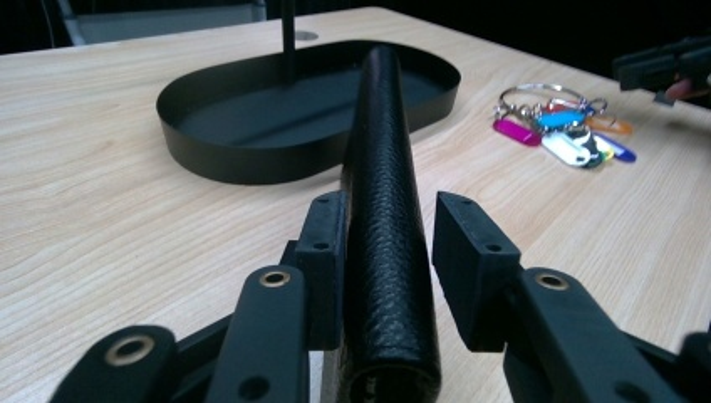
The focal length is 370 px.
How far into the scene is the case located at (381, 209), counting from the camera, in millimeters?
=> approximately 106 mm
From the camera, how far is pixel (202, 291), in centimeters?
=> approximately 18.5 cm
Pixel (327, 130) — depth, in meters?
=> approximately 0.322 m
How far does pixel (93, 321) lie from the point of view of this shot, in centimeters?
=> approximately 16.7 cm
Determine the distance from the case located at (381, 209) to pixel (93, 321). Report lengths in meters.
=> approximately 0.152 m
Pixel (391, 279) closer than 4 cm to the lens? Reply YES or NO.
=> NO
